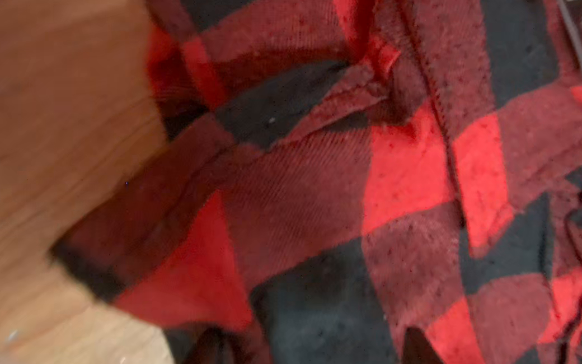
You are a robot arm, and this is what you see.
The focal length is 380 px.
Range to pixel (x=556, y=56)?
113 mm

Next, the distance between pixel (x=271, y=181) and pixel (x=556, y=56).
100 mm

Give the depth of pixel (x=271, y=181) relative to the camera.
90 mm

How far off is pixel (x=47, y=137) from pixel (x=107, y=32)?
32 mm

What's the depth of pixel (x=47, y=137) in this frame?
108 mm

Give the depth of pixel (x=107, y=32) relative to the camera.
105 mm

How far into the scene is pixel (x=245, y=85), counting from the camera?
96 mm

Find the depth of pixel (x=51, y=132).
108 mm

